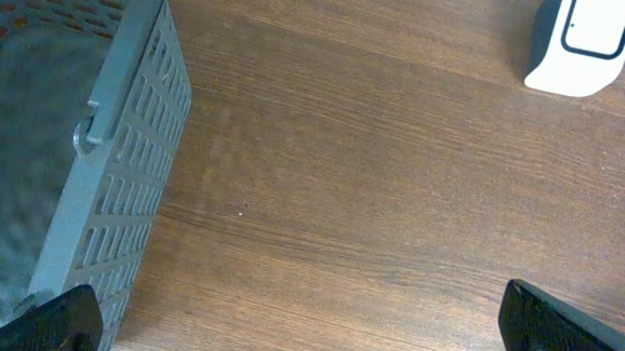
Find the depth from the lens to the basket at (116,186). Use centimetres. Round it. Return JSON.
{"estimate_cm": 29}

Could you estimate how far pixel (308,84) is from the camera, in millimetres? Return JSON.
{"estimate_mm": 512}

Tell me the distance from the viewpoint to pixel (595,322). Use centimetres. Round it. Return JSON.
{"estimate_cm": 7}

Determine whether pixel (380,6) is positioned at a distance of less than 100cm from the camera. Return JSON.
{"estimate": true}

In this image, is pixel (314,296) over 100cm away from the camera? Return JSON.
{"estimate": false}

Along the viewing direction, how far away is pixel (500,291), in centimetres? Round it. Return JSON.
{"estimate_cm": 49}

